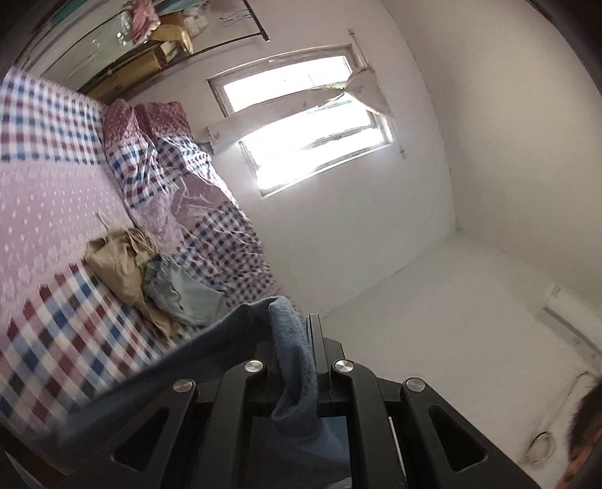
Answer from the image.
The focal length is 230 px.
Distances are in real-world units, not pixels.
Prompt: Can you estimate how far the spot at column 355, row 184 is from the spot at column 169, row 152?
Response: about 1.32m

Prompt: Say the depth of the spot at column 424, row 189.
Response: about 1.87m

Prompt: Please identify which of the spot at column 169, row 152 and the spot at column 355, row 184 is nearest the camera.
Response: the spot at column 169, row 152

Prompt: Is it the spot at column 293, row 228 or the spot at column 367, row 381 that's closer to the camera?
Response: the spot at column 367, row 381

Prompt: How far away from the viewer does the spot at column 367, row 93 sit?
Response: about 1.35m

